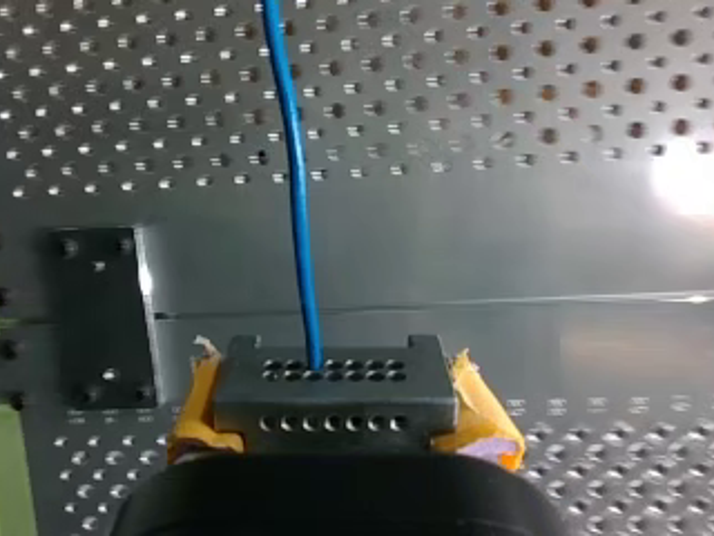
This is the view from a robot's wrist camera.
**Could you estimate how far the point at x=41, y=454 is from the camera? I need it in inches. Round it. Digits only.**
15

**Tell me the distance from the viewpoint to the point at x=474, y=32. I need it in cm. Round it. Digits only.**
32

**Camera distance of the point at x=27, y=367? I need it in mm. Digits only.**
363

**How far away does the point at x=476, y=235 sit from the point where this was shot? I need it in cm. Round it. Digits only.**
34

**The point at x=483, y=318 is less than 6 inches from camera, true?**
No

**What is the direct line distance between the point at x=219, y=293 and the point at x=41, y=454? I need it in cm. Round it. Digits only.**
14

